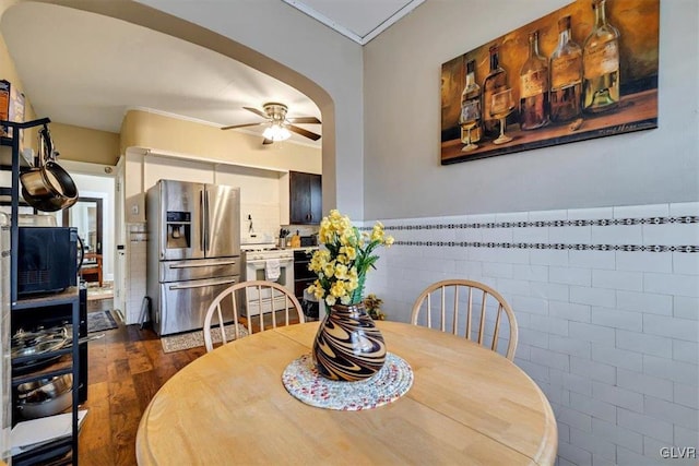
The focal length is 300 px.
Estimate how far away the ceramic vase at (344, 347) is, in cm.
84.7
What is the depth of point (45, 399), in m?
1.814
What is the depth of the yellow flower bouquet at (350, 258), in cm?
86.7
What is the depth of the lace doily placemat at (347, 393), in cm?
81.7
